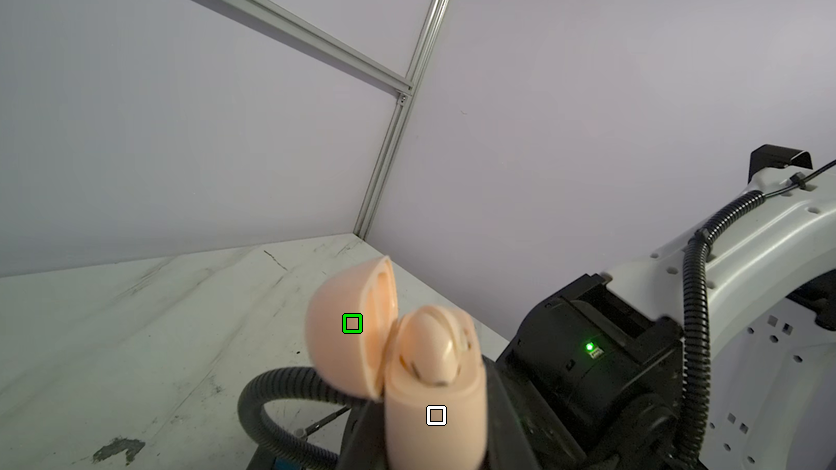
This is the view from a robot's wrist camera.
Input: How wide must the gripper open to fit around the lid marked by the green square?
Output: The lid marked by the green square: about 0.019 m.
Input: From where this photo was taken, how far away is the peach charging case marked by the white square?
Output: It's about 0.066 m away.
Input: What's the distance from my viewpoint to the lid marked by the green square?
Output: Estimated at 0.074 m.
